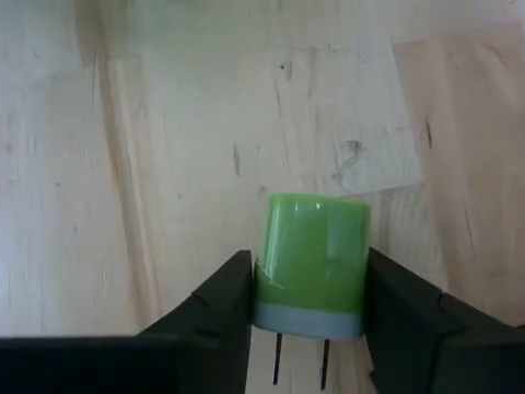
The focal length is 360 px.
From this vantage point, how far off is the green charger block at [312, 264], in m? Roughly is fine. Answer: 0.08 metres from the camera.
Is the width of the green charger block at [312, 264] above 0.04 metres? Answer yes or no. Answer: No
